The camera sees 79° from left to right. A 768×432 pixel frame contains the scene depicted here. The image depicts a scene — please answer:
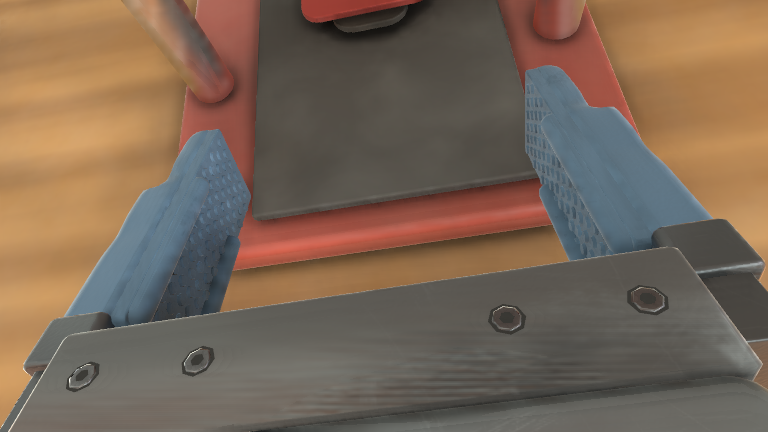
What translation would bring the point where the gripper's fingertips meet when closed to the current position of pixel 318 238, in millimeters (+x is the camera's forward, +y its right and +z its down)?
(53, -26, 35)

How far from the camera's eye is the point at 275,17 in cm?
26.0

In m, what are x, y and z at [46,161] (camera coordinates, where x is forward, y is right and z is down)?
(0.276, -0.200, -0.032)

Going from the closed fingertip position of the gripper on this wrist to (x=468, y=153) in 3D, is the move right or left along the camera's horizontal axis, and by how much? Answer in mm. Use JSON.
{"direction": "right", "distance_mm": 40}

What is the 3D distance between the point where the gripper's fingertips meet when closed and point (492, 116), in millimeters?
80

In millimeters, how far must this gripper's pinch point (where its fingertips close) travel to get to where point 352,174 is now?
58

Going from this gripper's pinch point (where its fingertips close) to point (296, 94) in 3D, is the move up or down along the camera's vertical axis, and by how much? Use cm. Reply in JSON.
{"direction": "up", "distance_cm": 3.6}

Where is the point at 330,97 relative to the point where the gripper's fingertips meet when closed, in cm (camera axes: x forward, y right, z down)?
(7.8, -2.4, -3.3)

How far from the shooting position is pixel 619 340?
56 millimetres

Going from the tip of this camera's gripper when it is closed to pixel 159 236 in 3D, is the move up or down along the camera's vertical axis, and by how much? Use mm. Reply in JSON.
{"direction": "down", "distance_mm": 30}

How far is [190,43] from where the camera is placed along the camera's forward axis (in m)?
0.214

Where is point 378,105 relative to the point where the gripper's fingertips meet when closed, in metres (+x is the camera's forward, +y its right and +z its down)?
(0.071, 0.000, -0.028)

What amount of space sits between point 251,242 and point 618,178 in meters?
0.158

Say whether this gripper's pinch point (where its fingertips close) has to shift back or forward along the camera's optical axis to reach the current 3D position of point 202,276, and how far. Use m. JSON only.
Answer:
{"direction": "back", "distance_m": 0.029}

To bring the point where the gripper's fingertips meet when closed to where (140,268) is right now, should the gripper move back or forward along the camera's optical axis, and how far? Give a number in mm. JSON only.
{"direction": "back", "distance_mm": 51}

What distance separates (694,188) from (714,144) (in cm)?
2.6

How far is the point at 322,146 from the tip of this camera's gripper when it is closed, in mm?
71

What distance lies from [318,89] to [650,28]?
180 millimetres

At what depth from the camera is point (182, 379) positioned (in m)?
0.064

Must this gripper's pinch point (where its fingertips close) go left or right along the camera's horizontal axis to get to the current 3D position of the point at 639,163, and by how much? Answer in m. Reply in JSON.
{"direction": "right", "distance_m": 0.054}
